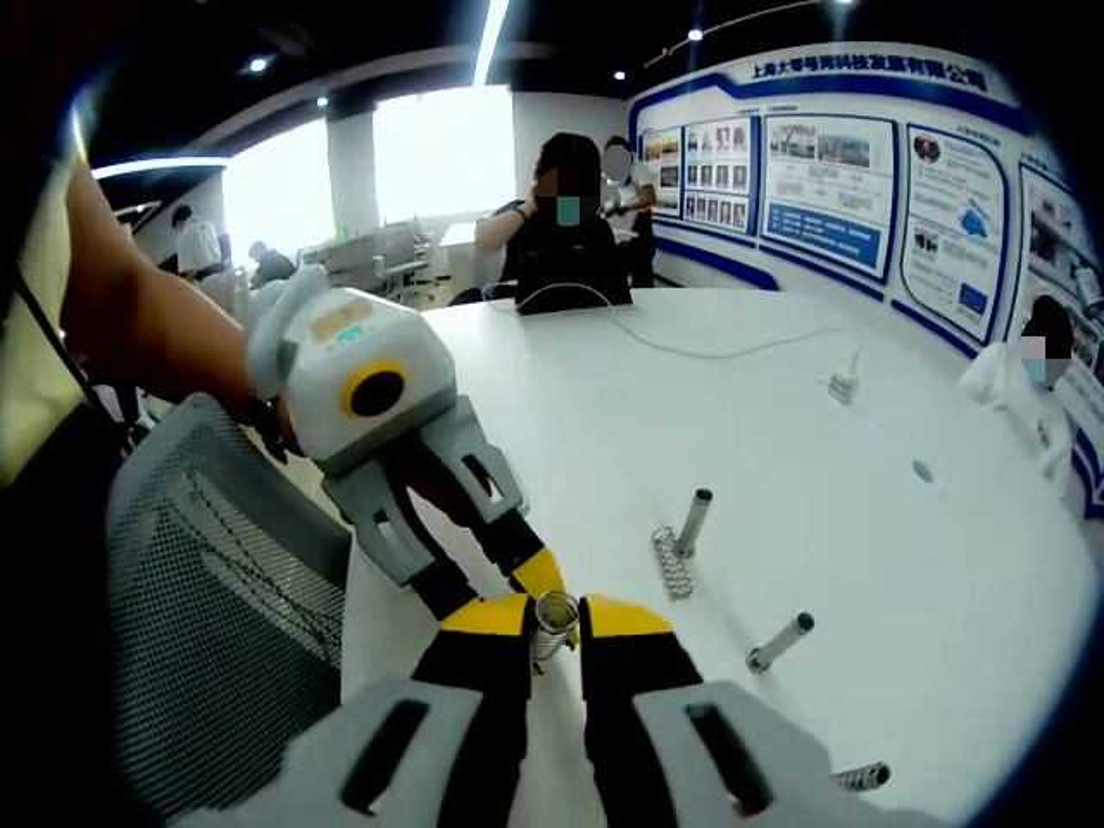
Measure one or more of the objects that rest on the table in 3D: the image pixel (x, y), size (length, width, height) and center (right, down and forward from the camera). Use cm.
1. metal rod: [759, 659], [1.9, 1.0, 5.7], [12.1, 12.4, 13.7] cm
2. metal rod: [685, 545], [1.3, 1.2, 5.6], [9.1, 7.3, 21.6] cm

